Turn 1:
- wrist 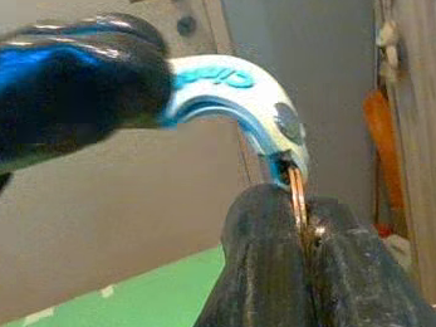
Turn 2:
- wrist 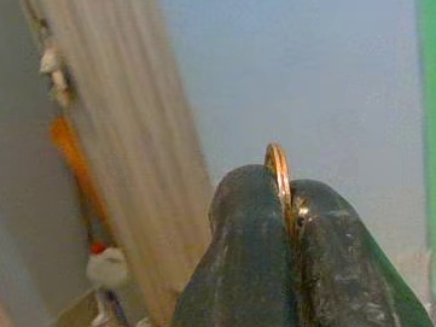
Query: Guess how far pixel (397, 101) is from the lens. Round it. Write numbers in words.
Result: forty-three centimetres
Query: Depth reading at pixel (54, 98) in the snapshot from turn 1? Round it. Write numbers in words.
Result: eleven centimetres
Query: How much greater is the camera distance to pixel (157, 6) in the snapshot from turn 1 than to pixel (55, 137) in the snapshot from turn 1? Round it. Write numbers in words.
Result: ninety-nine centimetres
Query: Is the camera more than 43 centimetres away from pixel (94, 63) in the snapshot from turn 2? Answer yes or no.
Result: yes
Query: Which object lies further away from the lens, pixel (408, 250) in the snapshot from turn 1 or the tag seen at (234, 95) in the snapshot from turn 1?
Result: pixel (408, 250) in the snapshot from turn 1
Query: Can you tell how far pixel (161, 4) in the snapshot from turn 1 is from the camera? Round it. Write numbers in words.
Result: one hundred ten centimetres
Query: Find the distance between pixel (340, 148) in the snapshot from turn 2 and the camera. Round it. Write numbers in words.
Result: forty-nine centimetres
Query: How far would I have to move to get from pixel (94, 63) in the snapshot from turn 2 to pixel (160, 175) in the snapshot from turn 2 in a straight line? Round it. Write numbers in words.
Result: twenty-three centimetres
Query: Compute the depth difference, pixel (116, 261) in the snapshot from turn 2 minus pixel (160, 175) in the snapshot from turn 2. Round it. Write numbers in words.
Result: twenty-five centimetres
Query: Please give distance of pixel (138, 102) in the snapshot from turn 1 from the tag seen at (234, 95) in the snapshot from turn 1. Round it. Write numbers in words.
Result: two centimetres
